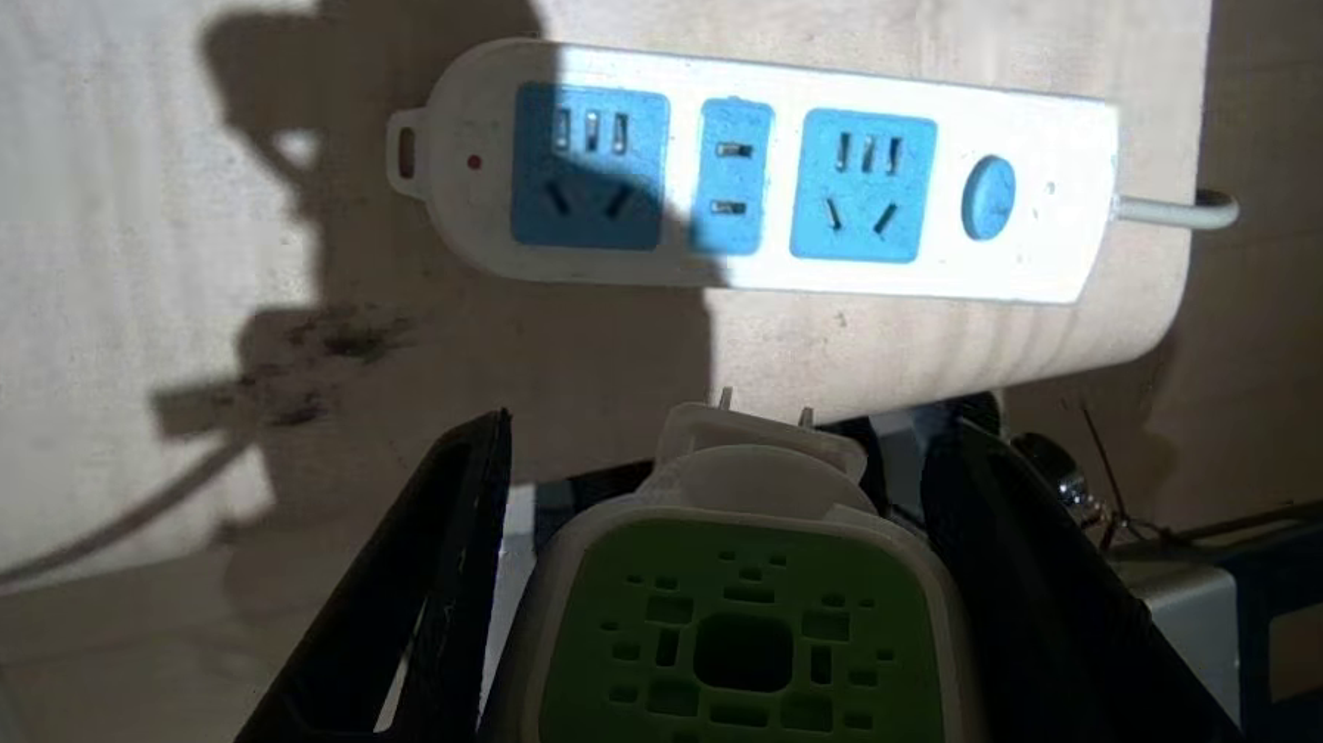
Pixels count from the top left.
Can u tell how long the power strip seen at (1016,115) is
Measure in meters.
Maybe 0.18 m.

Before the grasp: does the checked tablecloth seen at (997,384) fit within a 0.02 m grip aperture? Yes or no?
I can't find the checked tablecloth in this picture.

